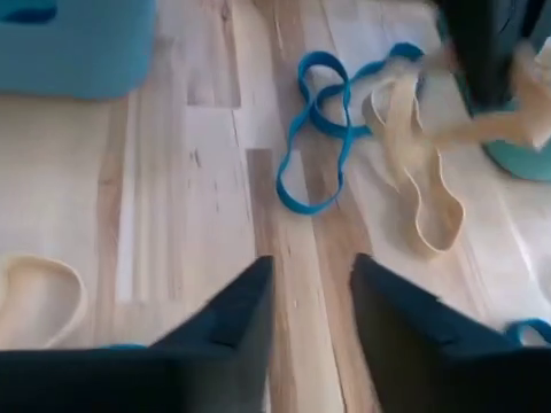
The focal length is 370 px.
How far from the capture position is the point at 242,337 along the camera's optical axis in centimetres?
6.0

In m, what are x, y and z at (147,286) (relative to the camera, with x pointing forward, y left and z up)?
(0.229, 0.078, -0.049)

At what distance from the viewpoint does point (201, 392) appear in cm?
3.8

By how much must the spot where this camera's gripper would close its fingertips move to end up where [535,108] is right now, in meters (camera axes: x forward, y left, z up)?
(0.046, -0.098, 0.060)

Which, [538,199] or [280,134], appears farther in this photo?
[538,199]

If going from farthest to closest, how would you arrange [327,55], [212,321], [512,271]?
[327,55]
[512,271]
[212,321]

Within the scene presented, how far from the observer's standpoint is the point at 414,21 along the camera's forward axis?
0.412m

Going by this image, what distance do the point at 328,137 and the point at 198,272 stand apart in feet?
0.509

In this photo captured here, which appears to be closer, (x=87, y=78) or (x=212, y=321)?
(x=212, y=321)

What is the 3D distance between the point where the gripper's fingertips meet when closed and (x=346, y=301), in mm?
154

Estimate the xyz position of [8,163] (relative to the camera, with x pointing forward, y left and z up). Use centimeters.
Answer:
(24.4, 17.4, 2.8)

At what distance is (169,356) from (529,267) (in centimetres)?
34.2

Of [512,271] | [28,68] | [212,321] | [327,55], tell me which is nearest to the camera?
[212,321]

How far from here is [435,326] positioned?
6.4 cm

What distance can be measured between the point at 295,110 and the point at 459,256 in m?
0.177

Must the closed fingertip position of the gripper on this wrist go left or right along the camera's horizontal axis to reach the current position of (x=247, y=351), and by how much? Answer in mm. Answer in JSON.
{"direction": "left", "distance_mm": 17}

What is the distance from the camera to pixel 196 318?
0.066 m

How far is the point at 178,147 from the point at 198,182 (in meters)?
0.033

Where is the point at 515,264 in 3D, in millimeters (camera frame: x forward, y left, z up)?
(295, -194, -47)

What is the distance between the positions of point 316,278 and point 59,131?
20.6cm

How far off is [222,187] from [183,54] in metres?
0.132

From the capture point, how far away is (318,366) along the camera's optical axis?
9.04 inches

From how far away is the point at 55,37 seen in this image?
8.32 inches

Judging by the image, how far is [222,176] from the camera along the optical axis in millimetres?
274

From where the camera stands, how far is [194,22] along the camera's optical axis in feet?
1.109

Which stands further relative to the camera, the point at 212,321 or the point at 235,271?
the point at 235,271

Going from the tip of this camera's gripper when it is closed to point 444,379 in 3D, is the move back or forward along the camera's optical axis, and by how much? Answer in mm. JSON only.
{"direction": "back", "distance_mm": 53}
